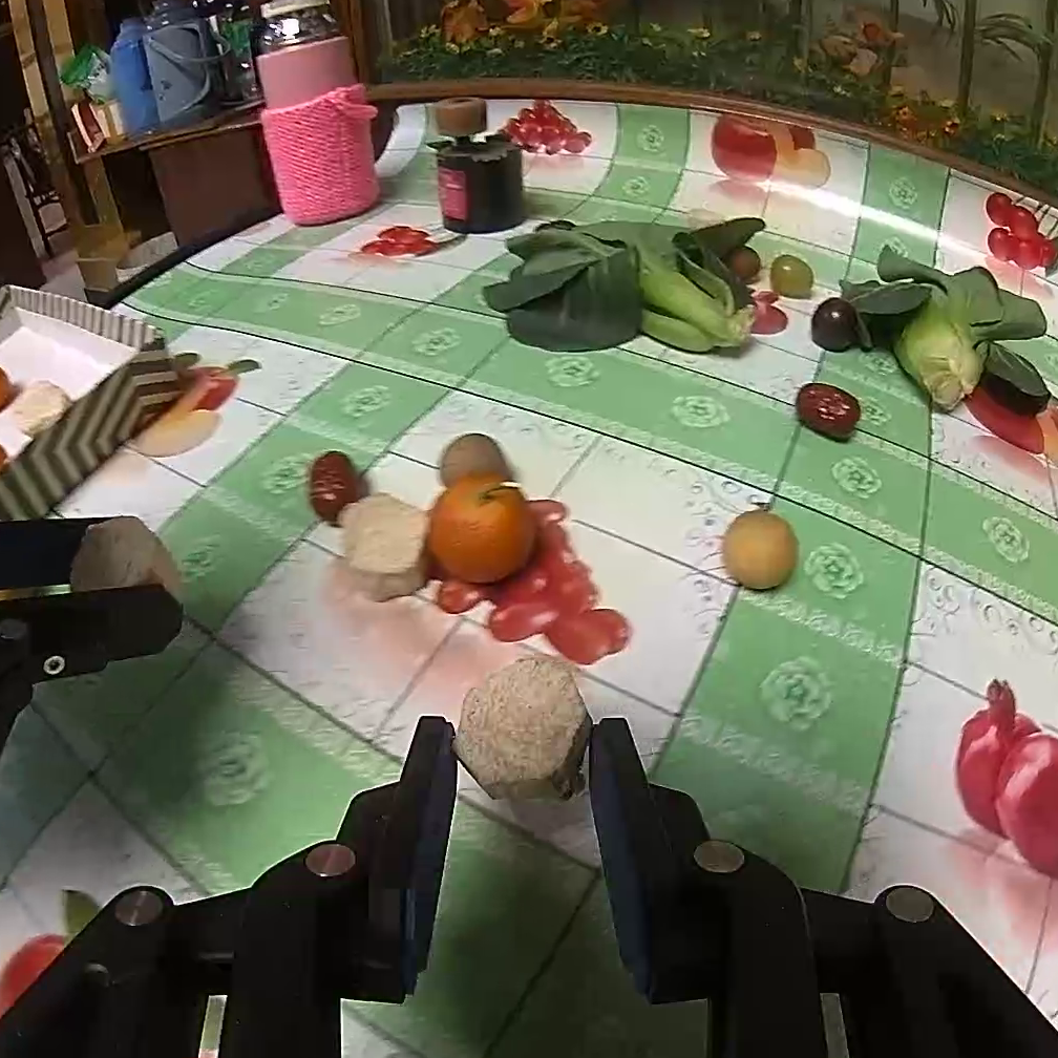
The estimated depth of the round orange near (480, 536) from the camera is 17.7 cm.
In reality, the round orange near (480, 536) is 3.0 cm wide.
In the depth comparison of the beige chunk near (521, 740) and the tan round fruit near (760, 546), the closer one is the beige chunk.
